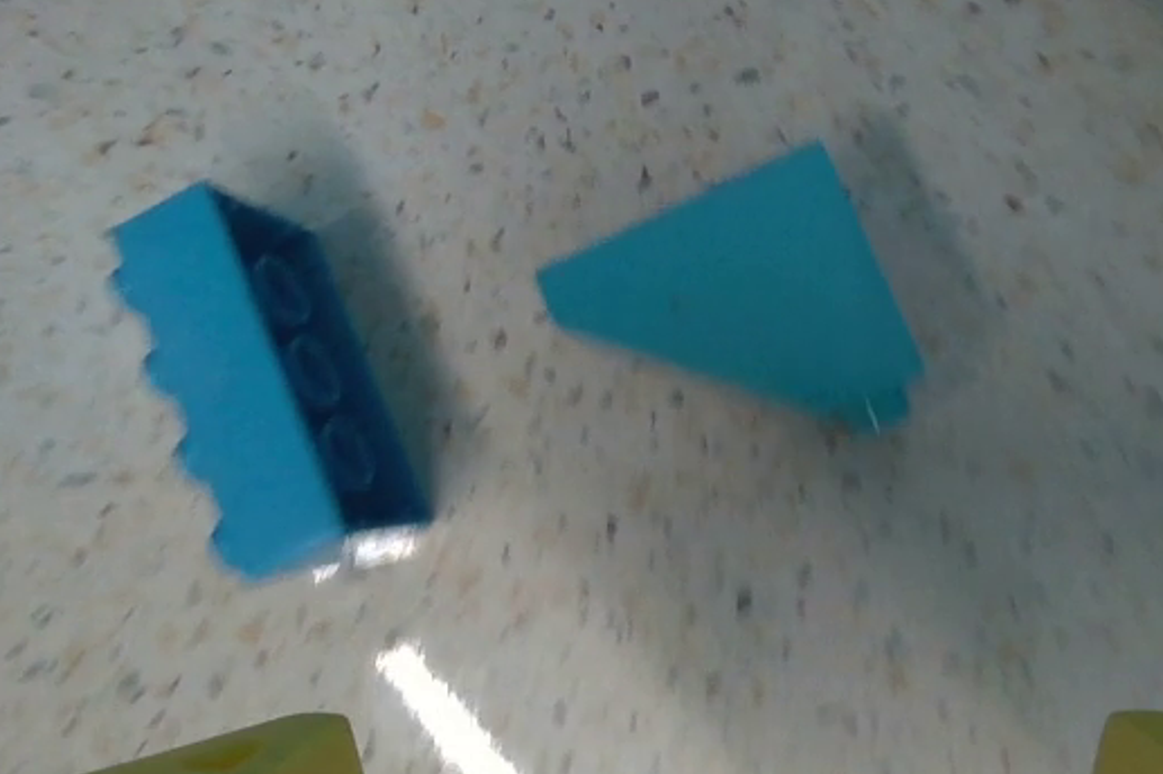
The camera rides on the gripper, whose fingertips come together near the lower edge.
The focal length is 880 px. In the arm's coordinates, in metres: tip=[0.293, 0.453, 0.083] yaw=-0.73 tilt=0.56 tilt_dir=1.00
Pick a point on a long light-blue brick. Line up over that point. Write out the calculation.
Long light-blue brick: pixel (271, 410)
Spot straight below the gripper: (760, 657)
Offset right in the image ≈ -0.075 m
Offset up in the image ≈ 0.042 m
Image right, in the arm's axes = (cos(yaw), sin(yaw)) = (cos(-0.73), sin(-0.73)) = (0.745, -0.667)
Image up, in the arm's axes = (-sin(yaw), cos(yaw)) = (0.667, 0.745)
Move = offset right * image right + offset up * image up = -0.075 * (0.745, -0.667) + 0.042 * (0.667, 0.745) = (-0.028, 0.081) m
Goal = tip + move = (0.293, 0.453) + (-0.028, 0.081) = (0.265, 0.534) m
Length of the move = sqrt((-0.028)^2 + 0.081^2) = 0.086 m
Already lined up (within 0.02 m)? 0.086 >= 0.02, so no
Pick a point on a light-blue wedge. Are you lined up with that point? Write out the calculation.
Light-blue wedge: pixel (743, 309)
Spot straight below the gripper: (760, 657)
Offset right in the image ≈ 0.000 m
Offset up in the image ≈ 0.055 m
Image right, in the arm's axes = (cos(yaw), sin(yaw)) = (cos(-0.73), sin(-0.73)) = (0.745, -0.667)
Image up, in the arm's axes = (-sin(yaw), cos(yaw)) = (0.667, 0.745)
Move = offset right * image right + offset up * image up = 0.000 * (0.745, -0.667) + 0.055 * (0.667, 0.745) = (0.037, 0.041) m
Goal = tip + move = (0.293, 0.453) + (0.037, 0.041) = (0.330, 0.494) m
Length of the move = sqrt(0.037^2 + 0.041^2) = 0.055 m
Lined up (within 0.02 m)? 0.055 >= 0.02, so no
